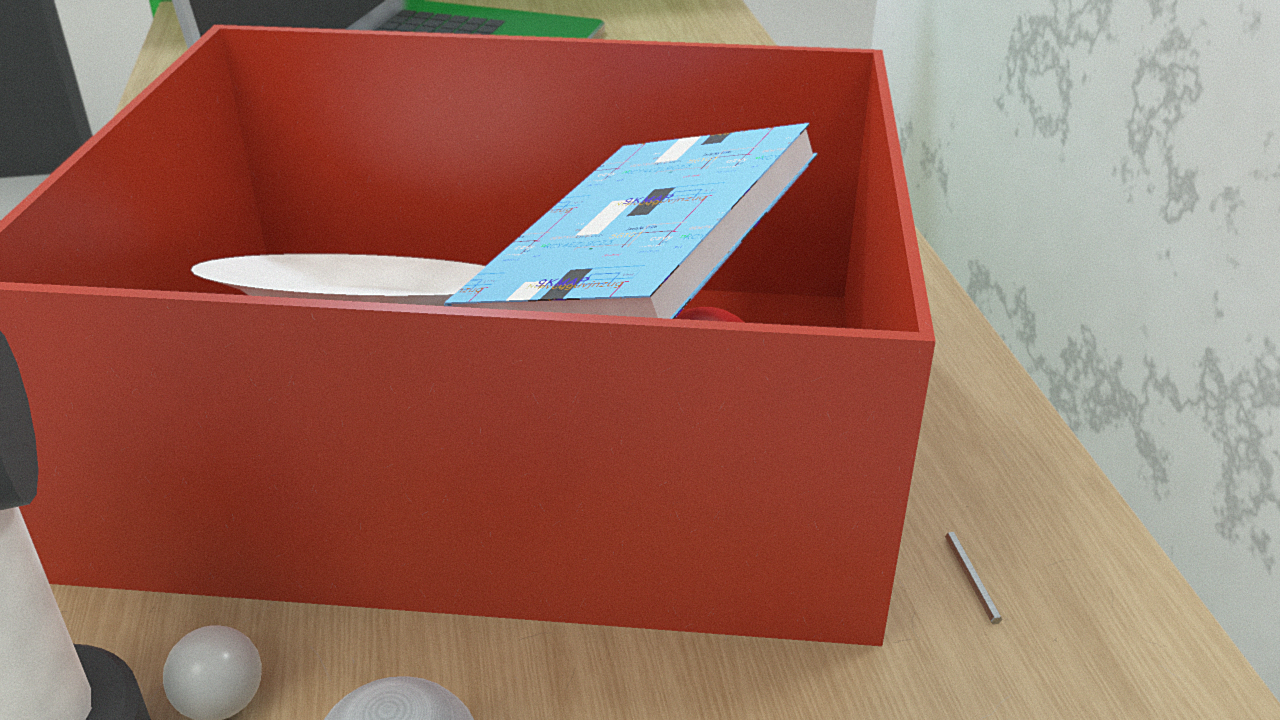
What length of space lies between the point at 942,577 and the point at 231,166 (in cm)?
49.0

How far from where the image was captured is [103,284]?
608 millimetres

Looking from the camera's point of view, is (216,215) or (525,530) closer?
(525,530)

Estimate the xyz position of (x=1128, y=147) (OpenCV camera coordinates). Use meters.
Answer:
(0.385, -0.168, 0.949)

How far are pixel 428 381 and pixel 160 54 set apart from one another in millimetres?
811

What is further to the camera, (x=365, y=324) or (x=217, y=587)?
(x=217, y=587)

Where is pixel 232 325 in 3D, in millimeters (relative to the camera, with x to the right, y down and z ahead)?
(-163, -14, 482)

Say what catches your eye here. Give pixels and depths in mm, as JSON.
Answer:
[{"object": "book", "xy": [644, 227], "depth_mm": 566}]

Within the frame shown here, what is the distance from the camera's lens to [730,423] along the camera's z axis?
48.6cm

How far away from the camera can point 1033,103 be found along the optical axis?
1090 mm

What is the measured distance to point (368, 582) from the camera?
1.841 feet

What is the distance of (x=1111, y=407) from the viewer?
101.4 centimetres

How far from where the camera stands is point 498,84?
727mm

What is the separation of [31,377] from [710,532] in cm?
29.6

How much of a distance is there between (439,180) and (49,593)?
388 millimetres

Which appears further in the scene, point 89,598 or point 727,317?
point 727,317

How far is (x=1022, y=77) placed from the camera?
1.105 meters

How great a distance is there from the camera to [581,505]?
1.706 feet
